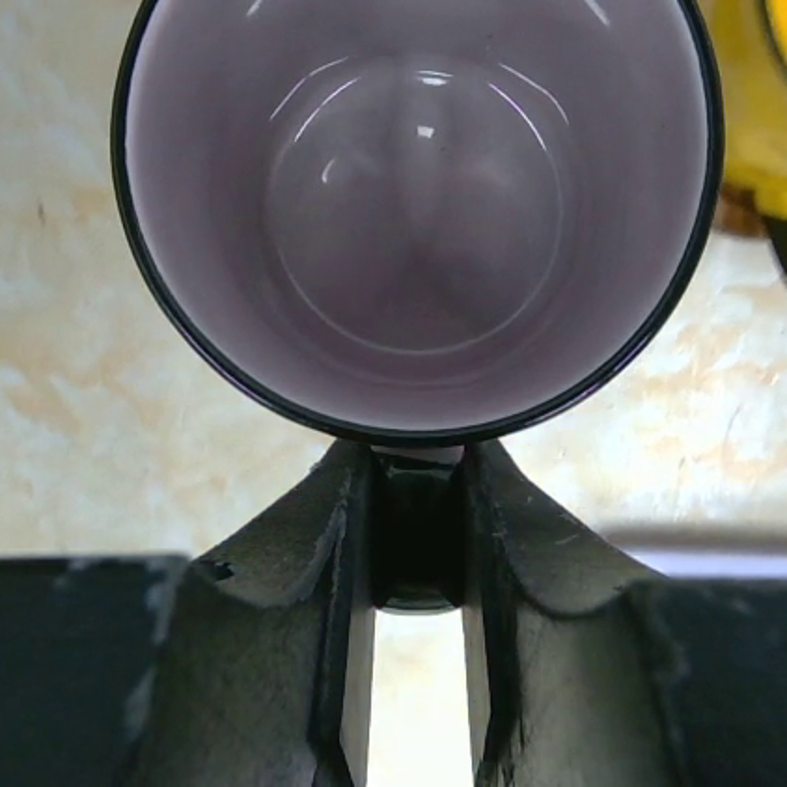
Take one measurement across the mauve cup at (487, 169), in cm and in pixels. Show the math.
True span ≈ 8.9 cm
Edges: (114, 169), (718, 169)
Span in pixels = 718 − 114 = 604 px
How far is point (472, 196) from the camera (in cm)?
16.3
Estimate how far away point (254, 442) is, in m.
0.253
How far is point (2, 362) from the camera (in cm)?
25.1
